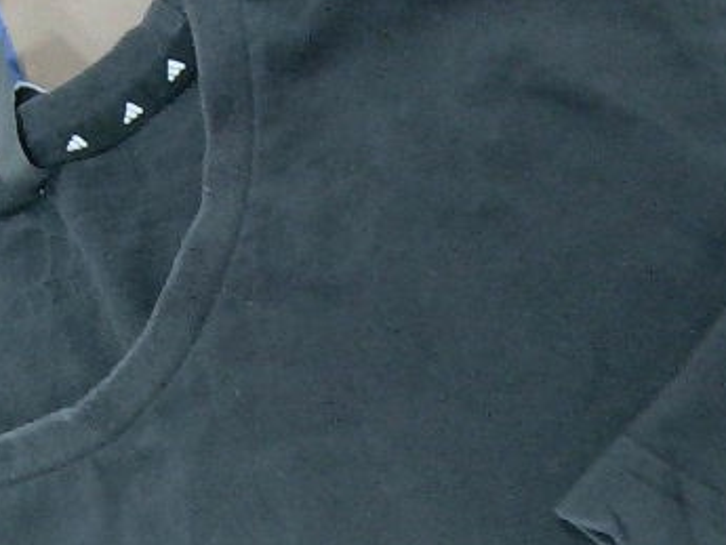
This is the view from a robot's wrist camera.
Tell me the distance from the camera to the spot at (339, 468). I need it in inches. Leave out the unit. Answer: 10.1
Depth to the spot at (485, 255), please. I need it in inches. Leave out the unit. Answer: 9.8
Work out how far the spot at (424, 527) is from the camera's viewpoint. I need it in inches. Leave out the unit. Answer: 9.7
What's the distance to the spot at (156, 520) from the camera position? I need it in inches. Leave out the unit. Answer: 10.8
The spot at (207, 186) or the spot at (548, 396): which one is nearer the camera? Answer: spot at (548, 396)
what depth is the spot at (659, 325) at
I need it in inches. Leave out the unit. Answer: 9.1
